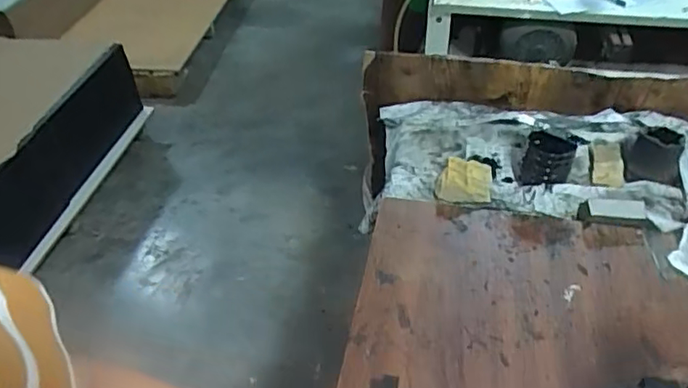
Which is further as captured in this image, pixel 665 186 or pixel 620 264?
pixel 665 186

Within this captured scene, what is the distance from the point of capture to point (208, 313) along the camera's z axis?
1.820m

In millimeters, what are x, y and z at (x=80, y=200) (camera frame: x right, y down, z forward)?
(-932, 22, 2043)

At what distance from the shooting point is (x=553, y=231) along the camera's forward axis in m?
0.708

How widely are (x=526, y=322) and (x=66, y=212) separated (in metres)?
1.778

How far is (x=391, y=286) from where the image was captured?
2.129ft

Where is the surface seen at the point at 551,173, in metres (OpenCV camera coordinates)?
(0.267, -0.027, 0.744)

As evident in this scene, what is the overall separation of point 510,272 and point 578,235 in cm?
10.4

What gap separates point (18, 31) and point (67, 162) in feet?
2.657

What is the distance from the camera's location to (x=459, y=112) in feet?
2.894

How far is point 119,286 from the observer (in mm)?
1928

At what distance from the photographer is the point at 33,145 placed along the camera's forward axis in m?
1.897

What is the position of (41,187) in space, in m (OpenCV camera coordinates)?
(-1.006, -0.023, 1.919)

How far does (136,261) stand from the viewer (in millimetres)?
1954

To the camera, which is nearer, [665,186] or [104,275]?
[665,186]

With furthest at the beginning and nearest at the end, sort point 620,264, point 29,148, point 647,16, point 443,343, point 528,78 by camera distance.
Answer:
point 29,148 > point 647,16 > point 528,78 > point 620,264 > point 443,343

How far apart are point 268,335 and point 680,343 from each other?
1.355 metres

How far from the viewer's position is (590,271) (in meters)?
0.661

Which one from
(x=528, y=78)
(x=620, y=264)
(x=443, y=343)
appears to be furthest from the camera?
(x=528, y=78)

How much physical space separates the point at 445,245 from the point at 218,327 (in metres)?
1.267

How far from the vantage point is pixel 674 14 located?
1.068m

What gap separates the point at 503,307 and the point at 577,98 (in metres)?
0.381

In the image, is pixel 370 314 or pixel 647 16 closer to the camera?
pixel 370 314
